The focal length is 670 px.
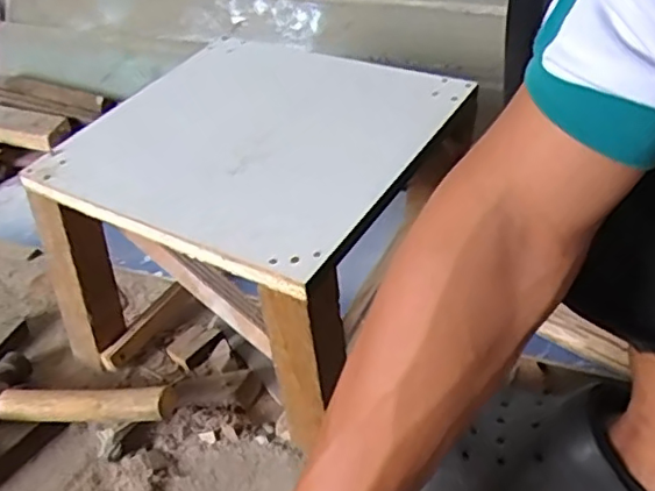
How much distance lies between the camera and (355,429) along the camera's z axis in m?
0.341

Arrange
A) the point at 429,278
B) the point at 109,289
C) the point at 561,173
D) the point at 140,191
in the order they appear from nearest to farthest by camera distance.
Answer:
the point at 561,173
the point at 429,278
the point at 140,191
the point at 109,289

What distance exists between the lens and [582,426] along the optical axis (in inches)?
19.30

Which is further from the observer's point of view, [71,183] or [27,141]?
[27,141]

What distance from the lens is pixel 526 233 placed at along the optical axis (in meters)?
0.302

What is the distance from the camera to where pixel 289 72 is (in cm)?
62.8

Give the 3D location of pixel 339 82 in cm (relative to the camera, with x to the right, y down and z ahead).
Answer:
(1.0, -14.6, 59.7)

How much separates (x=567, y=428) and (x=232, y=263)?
0.273 m

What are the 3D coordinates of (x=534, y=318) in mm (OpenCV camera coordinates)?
(98, 35, 322)

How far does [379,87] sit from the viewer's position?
1.935 feet

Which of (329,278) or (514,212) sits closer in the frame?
(514,212)

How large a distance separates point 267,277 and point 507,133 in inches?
7.69

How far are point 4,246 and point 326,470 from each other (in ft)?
1.952

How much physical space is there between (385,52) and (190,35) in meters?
0.285

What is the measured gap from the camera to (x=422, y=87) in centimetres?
58.5

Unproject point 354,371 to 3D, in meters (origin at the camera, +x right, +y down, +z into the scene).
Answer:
(0.014, 0.065, 0.348)

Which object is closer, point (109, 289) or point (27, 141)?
point (109, 289)

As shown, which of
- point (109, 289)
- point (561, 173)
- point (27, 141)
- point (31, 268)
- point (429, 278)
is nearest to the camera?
point (561, 173)

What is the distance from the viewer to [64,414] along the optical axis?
0.567 meters

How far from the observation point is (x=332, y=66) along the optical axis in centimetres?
61.4

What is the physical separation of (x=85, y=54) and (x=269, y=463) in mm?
643

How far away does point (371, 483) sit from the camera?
1.090 ft

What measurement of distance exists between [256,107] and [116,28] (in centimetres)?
44.4
